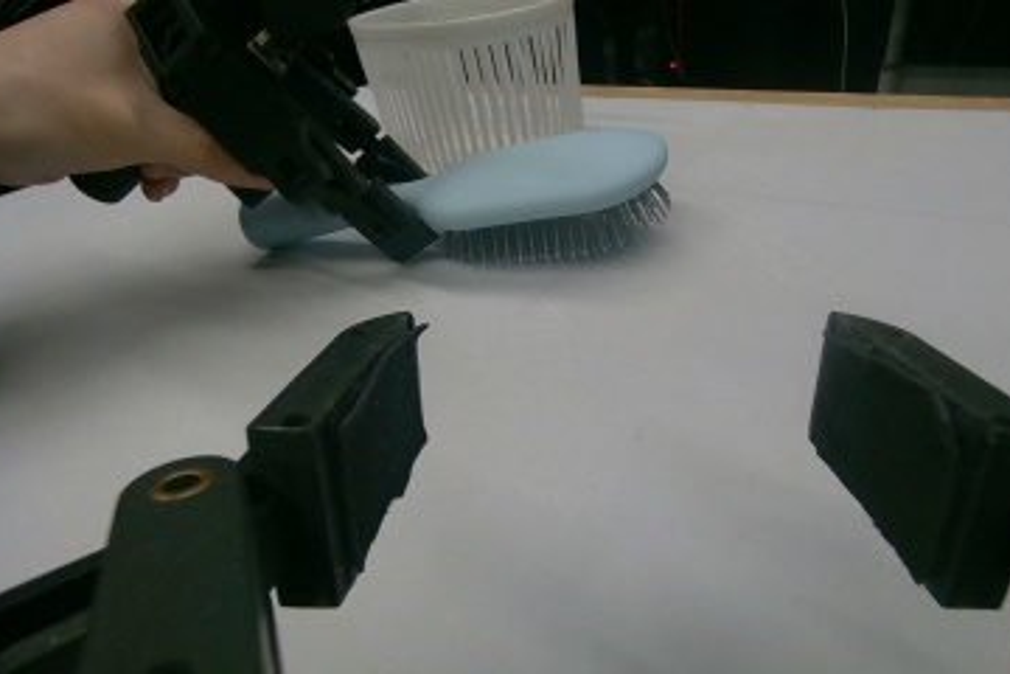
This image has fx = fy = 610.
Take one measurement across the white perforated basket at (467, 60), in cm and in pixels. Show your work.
True span ≈ 11.8 cm
Opposite edges: (375, 99), (574, 41)
Span in the image = √((574 − 375)² + (99 − 41)²) = 207 px
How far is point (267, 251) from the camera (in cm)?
33.3
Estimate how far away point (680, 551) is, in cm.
15.3
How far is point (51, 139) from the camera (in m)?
0.221
